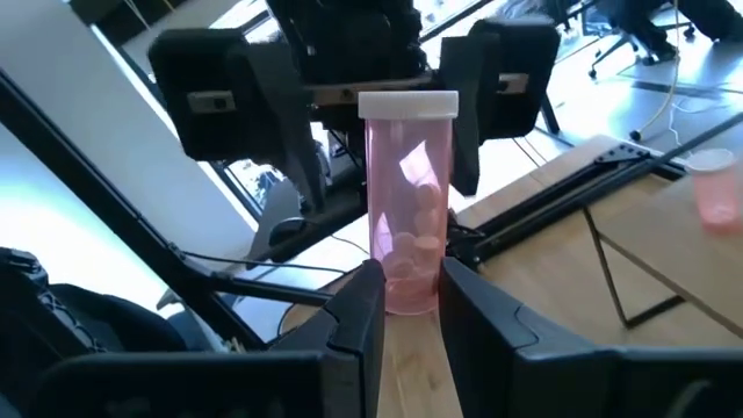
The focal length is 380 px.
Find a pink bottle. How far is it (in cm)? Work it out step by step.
Pixel: (409, 116)
Edge pixels: (408, 92), (408, 314)
Size in pixels = 314 - 92 = 222 px
Actual size ≈ 5.9 cm
Distance = focal length × actual size / size in pixels = 380 × 5.9 / 222 = 10.1 cm
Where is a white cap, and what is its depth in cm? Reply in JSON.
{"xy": [383, 105], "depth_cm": 9.4}
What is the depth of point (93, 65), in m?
2.89
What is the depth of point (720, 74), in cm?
214.0
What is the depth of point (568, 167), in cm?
70.2
